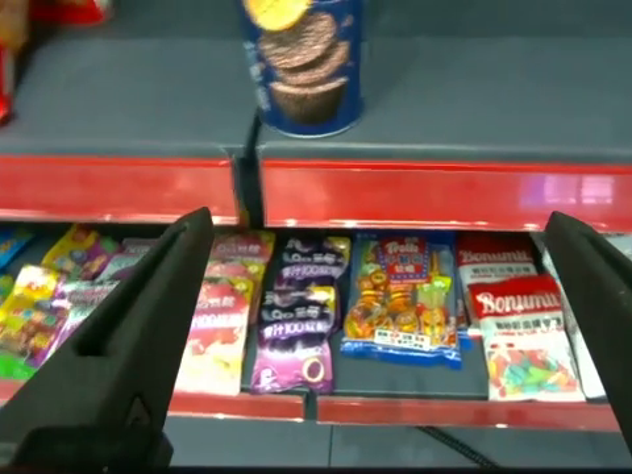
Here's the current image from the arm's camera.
Along the viewing direction, how far away is the point at [65, 256]? Spell it out.
Seventy-three centimetres
how much farther is the point at [188, 21] compared to the point at [612, 206]
Spell it out.
Thirteen centimetres
What distance separates the point at [515, 188] from the camera? Spell it out.
Twenty-four centimetres
Estimate the distance from the camera to the point at [181, 98]. Spell it out.
Twenty-nine centimetres
Camera distance of the point at [142, 396]? Spell it out.
Eight centimetres
